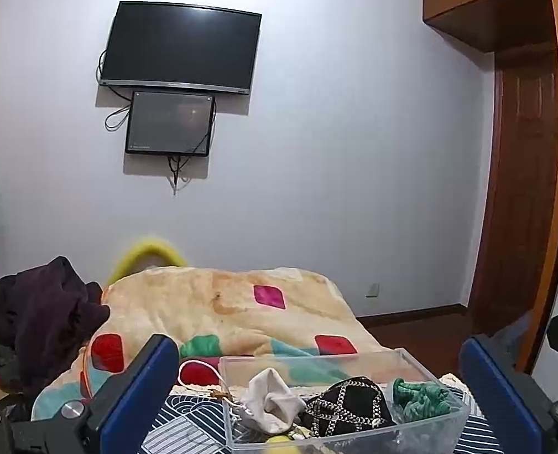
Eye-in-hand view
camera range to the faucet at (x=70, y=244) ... faucet not visible
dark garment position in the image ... (x=38, y=310)
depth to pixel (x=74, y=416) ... 2.7 inches
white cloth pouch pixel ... (x=273, y=399)
